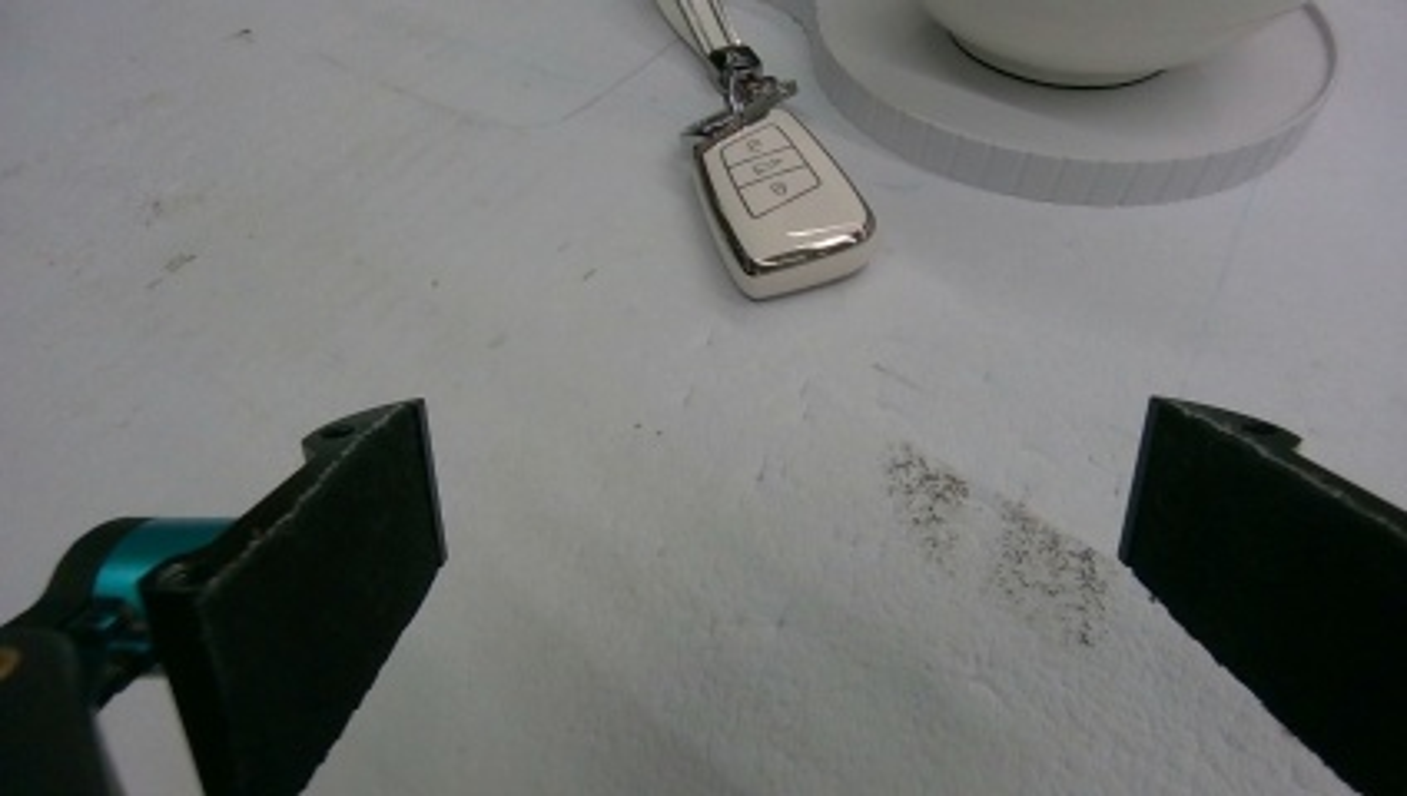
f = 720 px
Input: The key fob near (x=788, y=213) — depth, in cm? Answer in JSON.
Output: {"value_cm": 19.1}
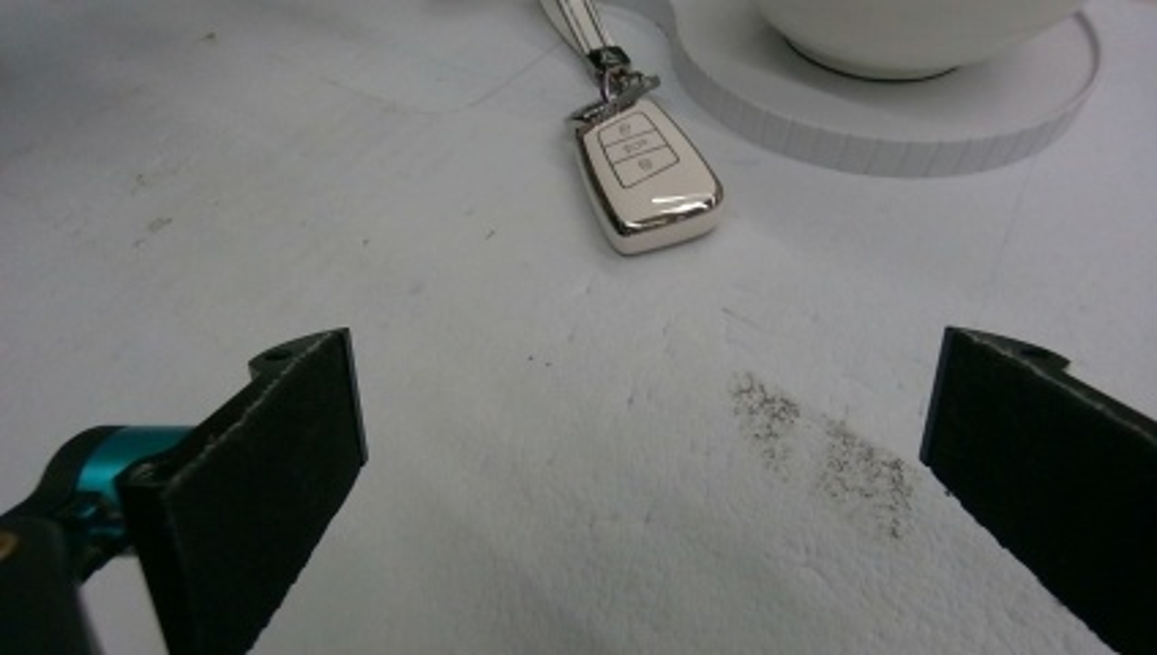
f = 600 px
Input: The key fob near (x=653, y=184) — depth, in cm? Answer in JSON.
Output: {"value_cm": 19.4}
